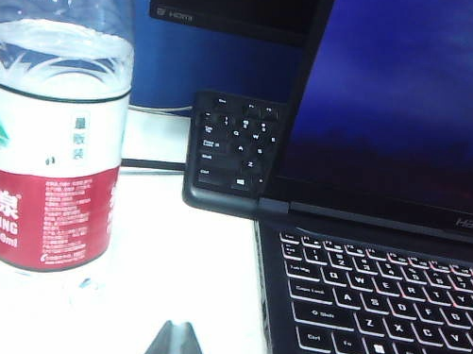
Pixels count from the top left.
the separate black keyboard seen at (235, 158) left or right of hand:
right
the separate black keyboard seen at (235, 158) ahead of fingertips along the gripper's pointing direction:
10.9 in
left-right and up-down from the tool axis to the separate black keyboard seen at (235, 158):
right by 0.8 in, down by 4.5 in
